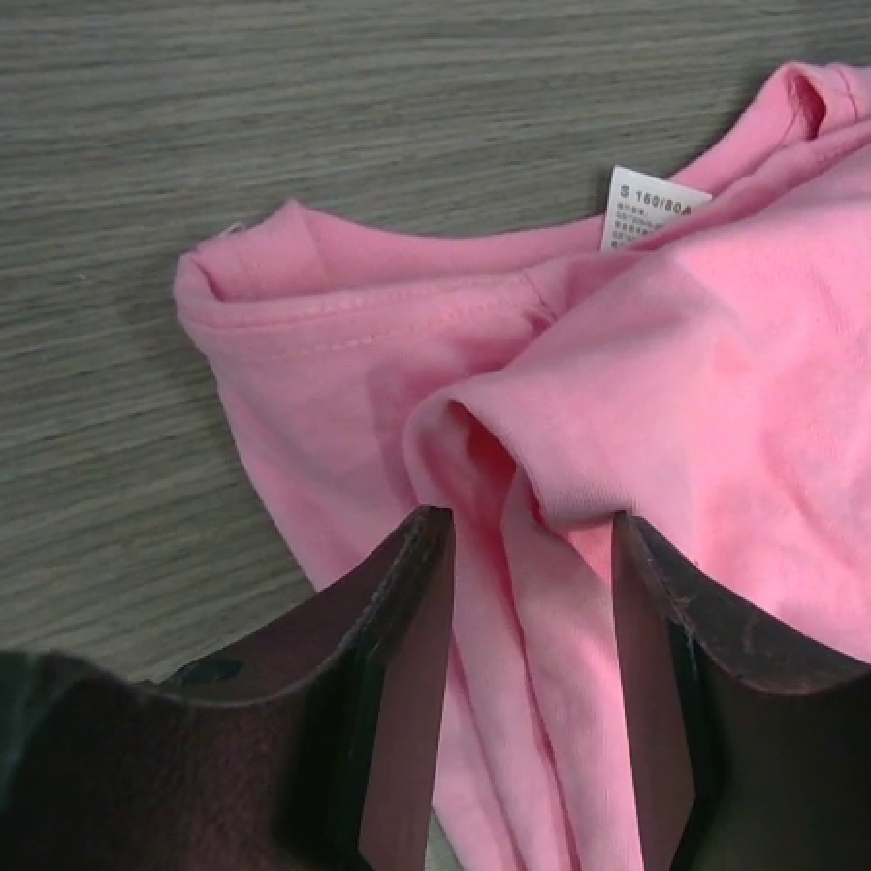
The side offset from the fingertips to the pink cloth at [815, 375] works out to 7.1 centimeters right.
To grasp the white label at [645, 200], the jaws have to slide right.
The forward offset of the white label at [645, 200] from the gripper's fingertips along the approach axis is 10.1 centimeters.
